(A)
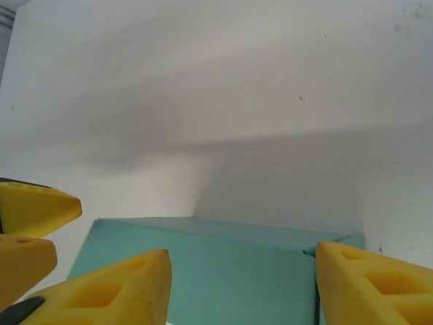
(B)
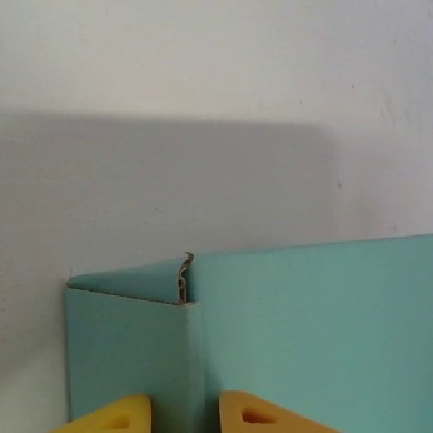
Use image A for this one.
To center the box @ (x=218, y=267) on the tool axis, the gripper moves 0.9 cm left and 4.1 cm down.
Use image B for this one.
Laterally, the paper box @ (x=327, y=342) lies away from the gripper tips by 3.1 cm right.
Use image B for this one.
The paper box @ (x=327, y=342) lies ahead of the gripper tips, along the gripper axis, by 1.8 cm.
